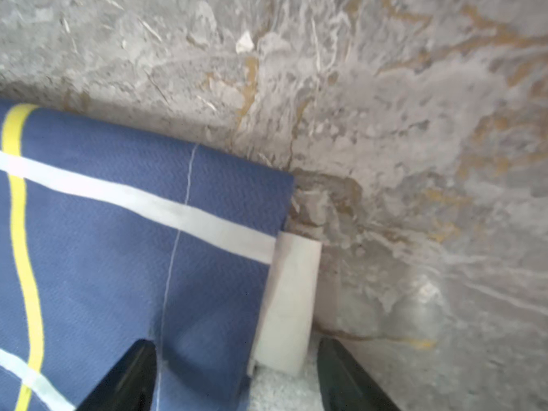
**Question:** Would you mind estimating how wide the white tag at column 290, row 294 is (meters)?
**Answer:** Width-wise, the white tag at column 290, row 294 comes in at 0.018 m.

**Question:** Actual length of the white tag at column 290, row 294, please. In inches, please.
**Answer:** The overall length of the white tag at column 290, row 294 works out to 1.8 in.

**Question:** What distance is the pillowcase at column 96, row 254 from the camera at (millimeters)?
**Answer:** The estimated depth of the pillowcase at column 96, row 254 from the camera is 104 mm.

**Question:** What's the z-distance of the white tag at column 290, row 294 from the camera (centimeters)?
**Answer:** In this image, the depth of the white tag at column 290, row 294 is roughly 9.3 cm.

